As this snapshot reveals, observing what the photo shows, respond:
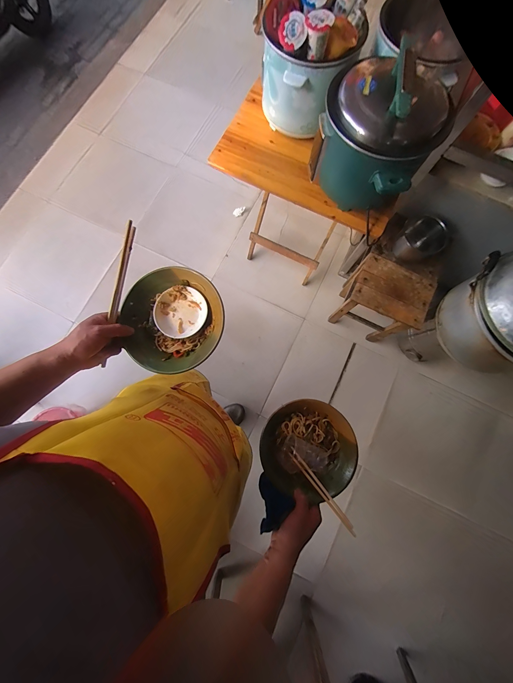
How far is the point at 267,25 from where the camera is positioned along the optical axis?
0.697m

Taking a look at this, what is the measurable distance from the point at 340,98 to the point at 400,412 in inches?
55.55

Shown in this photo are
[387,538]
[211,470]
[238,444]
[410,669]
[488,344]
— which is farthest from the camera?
[387,538]

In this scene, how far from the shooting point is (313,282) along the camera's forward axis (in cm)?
151.8

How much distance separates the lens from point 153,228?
1.636 m

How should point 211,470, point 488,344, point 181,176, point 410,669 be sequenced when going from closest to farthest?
point 211,470, point 488,344, point 410,669, point 181,176

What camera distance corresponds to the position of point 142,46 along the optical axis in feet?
5.953

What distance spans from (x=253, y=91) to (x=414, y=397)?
5.238 feet

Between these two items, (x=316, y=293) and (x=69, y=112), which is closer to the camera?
(x=316, y=293)

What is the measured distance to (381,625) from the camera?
1253 millimetres

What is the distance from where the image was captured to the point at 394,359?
155.8 centimetres

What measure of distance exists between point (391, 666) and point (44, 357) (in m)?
1.869

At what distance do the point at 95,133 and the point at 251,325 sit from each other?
171.2cm

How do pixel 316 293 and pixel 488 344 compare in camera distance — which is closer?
pixel 488 344

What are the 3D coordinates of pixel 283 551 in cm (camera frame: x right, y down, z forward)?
(4.7, 35.9, 43.7)

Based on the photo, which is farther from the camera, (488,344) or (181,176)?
(181,176)

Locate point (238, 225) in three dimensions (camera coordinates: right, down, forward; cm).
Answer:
(-11.3, -72.2, 159.0)

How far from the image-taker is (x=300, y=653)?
1.183m

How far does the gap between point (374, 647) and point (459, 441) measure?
42.79 inches

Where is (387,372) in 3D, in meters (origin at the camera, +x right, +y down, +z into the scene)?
(0.797, 0.190, 1.561)

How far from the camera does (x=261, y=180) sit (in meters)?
0.924

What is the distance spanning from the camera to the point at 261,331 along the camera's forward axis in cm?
145.1

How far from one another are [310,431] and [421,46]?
1208 mm
